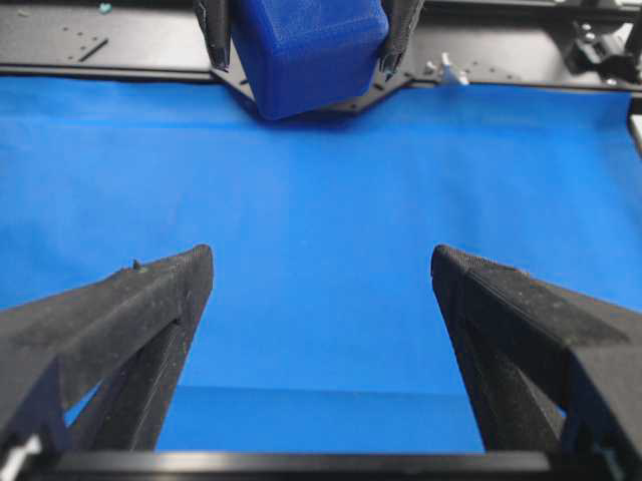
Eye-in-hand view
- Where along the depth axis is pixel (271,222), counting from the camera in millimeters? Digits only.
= 514
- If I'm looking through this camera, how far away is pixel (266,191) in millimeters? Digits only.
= 535
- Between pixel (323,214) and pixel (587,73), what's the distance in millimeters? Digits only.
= 347
